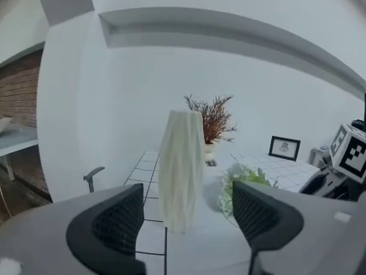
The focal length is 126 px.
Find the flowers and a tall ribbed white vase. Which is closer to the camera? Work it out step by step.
Flowers: pixel (227, 186), depth ≈ 26.0 cm
Tall ribbed white vase: pixel (180, 163), depth ≈ 15.9 cm
Depths: 15.9 < 26.0
Closer: tall ribbed white vase
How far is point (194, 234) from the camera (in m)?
0.182
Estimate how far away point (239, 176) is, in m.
0.259
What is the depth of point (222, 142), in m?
0.750
